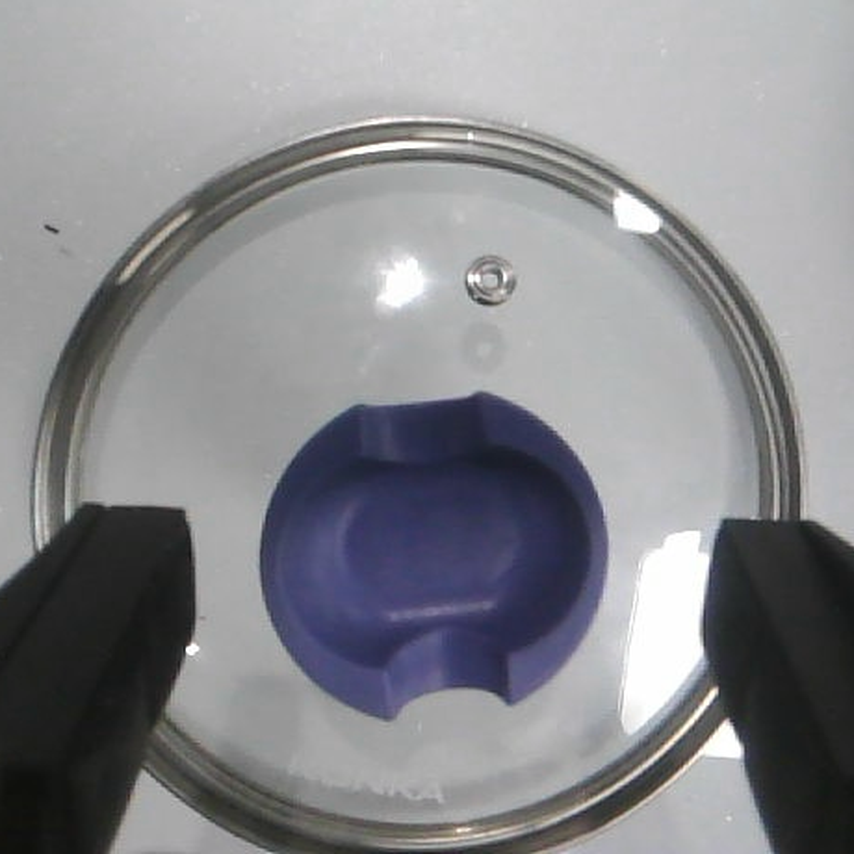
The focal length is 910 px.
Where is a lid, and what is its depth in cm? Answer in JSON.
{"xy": [413, 325], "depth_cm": 21.6}
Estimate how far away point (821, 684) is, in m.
0.081
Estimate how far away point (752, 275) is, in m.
0.221
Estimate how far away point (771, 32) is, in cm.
21.7
